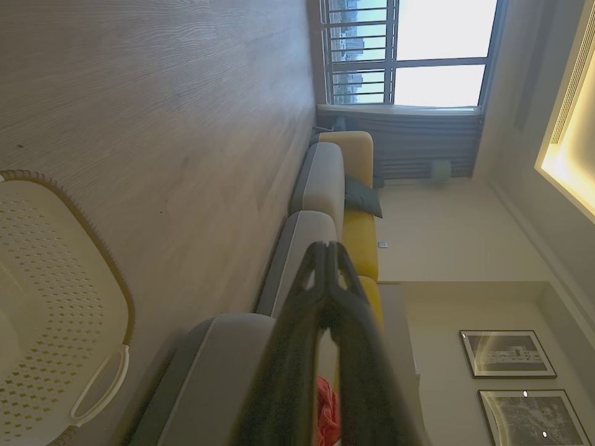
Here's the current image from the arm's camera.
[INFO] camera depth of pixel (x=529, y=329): 8.6 feet
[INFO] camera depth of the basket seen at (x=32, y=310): 1.6 feet
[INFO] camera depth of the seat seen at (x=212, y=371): 2.3 feet
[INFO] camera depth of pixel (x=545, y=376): 7.5 feet
